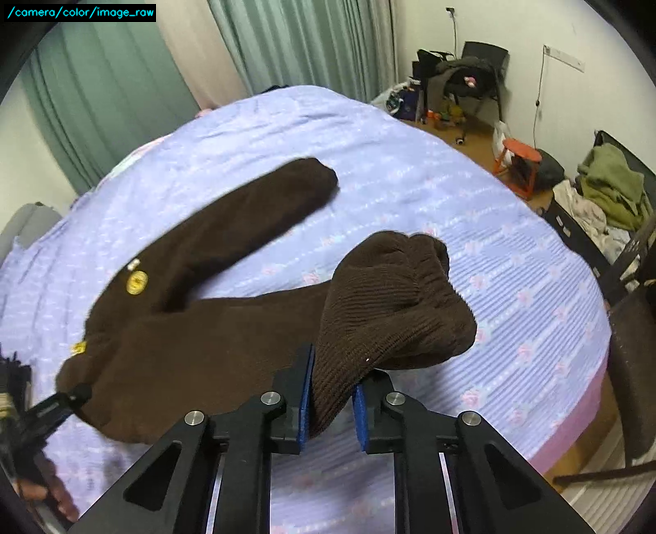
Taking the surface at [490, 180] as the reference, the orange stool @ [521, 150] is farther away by 53.9 centimetres.
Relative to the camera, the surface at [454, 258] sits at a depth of 29.9 centimetres.
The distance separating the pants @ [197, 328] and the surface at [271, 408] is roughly 20.9 centimetres.
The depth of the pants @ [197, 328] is 24.0 centimetres.
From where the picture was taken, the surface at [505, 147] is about 96.4 centimetres away.
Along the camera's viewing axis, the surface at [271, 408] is 7.1 centimetres out.
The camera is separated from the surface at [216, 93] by 143.4 centimetres.
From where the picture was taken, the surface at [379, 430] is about 6.6 centimetres away.
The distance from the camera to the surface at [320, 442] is 20.2 centimetres.
